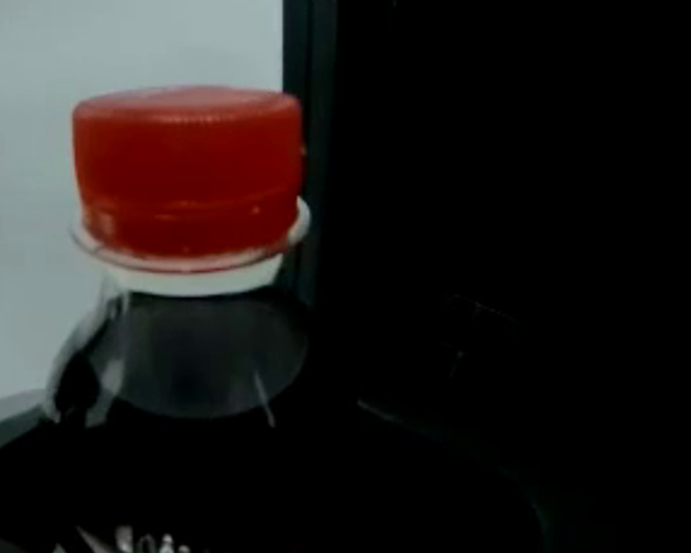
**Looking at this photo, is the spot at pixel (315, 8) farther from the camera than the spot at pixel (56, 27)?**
No.

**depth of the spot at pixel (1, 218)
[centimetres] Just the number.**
29.8

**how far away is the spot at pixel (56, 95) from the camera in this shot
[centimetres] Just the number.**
29.6

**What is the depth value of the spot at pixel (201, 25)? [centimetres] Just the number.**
39.9

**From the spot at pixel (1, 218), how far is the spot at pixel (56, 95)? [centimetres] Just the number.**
16.9

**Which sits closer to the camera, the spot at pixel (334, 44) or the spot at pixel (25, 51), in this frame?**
spot at pixel (334, 44)

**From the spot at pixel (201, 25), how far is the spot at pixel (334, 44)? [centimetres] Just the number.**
39.2

